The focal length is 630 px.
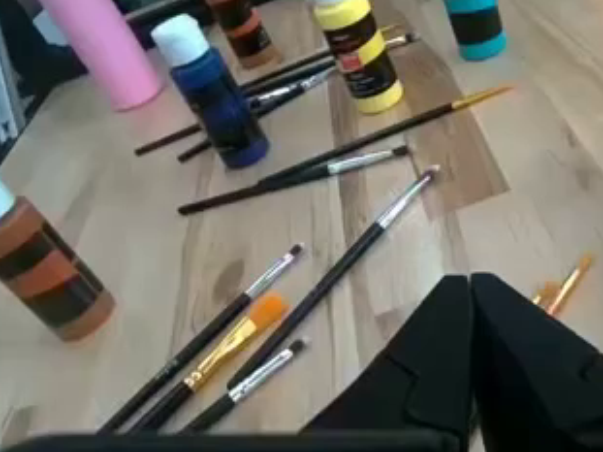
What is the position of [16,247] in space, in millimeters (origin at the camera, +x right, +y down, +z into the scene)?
(-133, 9, 329)

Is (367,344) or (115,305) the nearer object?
(367,344)

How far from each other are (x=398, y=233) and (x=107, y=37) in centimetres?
36.7

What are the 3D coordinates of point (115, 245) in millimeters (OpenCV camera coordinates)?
(-114, 11, 425)

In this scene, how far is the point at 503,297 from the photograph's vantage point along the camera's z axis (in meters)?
0.090

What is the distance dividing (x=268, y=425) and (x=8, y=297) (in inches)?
9.43

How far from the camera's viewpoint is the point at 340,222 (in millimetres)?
342

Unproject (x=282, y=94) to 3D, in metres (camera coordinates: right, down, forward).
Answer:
(-0.013, -0.102, 0.488)

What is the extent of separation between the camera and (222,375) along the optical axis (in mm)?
297

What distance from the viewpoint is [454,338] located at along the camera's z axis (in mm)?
77

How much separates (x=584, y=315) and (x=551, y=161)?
0.101 metres

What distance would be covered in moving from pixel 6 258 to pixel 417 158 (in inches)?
8.42

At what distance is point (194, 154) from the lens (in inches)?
18.77

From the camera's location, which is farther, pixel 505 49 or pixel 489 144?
pixel 505 49

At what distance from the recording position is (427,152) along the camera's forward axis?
0.355m

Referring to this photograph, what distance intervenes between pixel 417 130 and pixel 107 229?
21.6cm

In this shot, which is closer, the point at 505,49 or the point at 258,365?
the point at 258,365

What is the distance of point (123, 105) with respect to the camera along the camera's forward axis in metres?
0.604

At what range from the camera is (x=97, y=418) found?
0.313 m

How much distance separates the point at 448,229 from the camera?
0.987 feet

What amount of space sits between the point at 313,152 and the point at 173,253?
0.343 feet

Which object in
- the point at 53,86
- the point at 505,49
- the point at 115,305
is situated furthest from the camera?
the point at 53,86

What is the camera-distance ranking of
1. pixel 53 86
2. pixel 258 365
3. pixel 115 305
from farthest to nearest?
pixel 53 86
pixel 115 305
pixel 258 365
